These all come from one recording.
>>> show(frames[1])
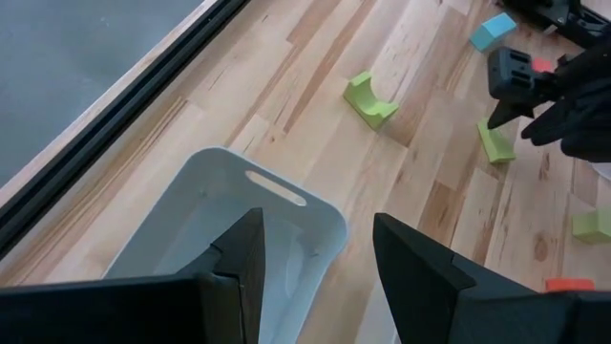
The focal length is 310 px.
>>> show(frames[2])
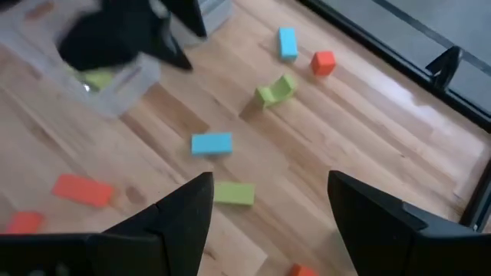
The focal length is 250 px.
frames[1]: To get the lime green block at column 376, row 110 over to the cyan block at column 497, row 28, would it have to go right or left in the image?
right
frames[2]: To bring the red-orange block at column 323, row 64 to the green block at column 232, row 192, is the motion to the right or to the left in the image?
left
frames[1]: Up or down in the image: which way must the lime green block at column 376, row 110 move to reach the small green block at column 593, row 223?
down
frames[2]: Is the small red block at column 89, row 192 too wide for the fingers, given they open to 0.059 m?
no
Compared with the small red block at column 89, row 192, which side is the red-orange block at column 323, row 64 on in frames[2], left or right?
right
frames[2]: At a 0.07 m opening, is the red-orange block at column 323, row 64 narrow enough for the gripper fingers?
yes
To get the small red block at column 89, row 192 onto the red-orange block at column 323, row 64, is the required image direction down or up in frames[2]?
up
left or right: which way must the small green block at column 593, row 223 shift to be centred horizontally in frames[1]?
left
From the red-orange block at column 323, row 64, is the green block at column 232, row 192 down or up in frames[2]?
down
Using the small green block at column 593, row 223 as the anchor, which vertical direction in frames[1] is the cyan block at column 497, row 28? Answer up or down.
up
